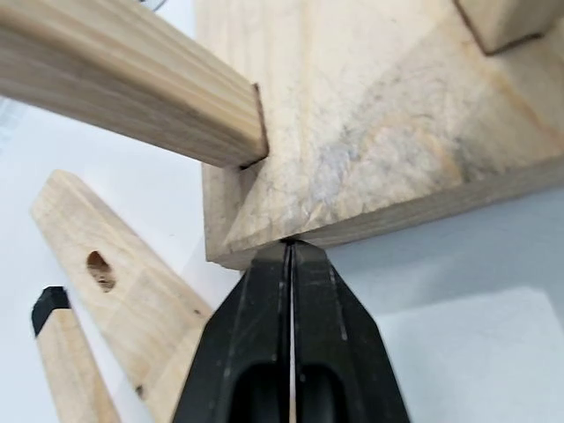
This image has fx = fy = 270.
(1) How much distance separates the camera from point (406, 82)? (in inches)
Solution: 2.9
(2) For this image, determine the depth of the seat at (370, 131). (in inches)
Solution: 3.0
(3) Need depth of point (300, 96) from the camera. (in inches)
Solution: 3.7
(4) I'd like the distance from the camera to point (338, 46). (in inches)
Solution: 3.5
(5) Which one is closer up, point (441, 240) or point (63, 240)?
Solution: point (441, 240)
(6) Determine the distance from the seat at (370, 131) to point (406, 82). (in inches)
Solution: 0.6
